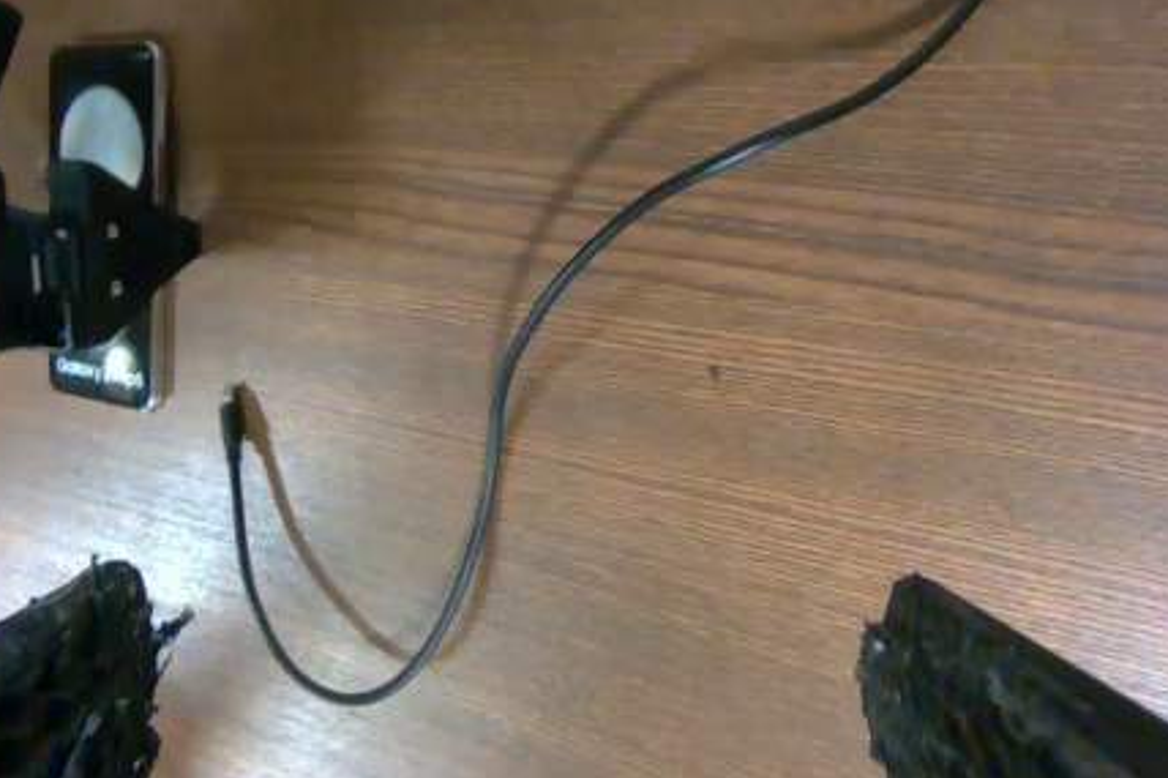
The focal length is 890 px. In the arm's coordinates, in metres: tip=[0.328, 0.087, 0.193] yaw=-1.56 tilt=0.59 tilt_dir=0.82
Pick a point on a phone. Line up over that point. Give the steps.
Phone: at (107, 75)
Going straight down, the gripper lands at: (805, 380)
Gap right in the picture ≈ -0.300 m
Gap up in the picture ≈ 0.117 m
Picture right, in the arm's axes = (cos(yaw), sin(yaw)) = (cos(-1.56), sin(-1.56)) = (0.011, -1.000)
Picture up, in the arm's axes = (-sin(yaw), cos(yaw)) = (1.000, 0.011)
Move = gap right × picture right + gap up × picture up = -0.300 × (0.011, -1.000) + 0.117 × (1.000, 0.011) = (0.114, 0.301) m
Target = tip + move = (0.328, 0.087) + (0.114, 0.301) = (0.442, 0.388) m
Length of the move = √(0.114² + 0.301²) = 0.322 m
Lined up before the move (within 0.02 m)? 0.322 ≥ 0.02, so no
